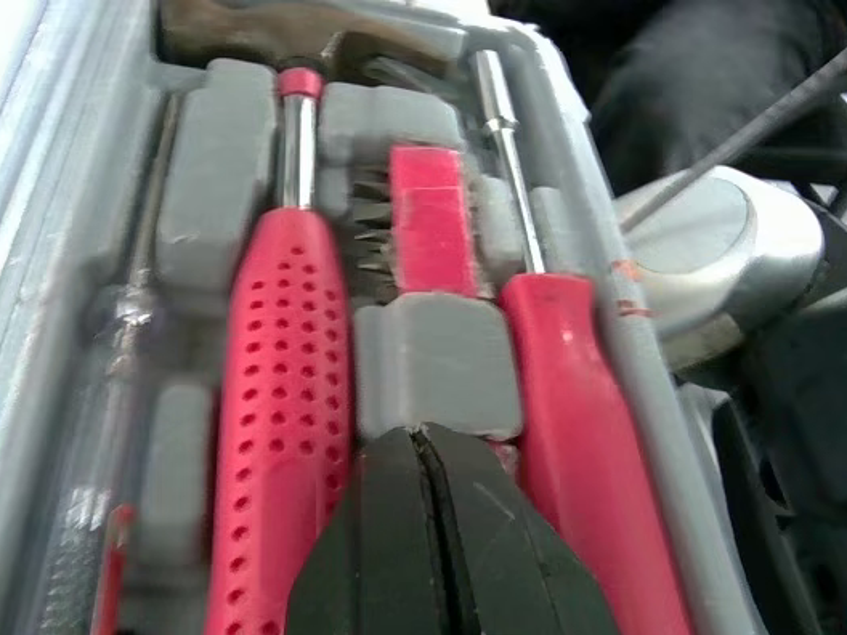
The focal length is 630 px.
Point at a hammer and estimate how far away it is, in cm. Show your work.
Location: (278, 36)
Edges: (161, 24), (442, 54)
Size in pixels = √((442 − 161)² + (54 − 24)²) = 283 px
True size ≈ 7.4 cm
Depth = focal length × true size ÷ size in pixels = 630 × 7.4 ÷ 283 = 16.5 cm
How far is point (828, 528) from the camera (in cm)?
21.1
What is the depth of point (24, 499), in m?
0.09
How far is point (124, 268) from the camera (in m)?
0.12
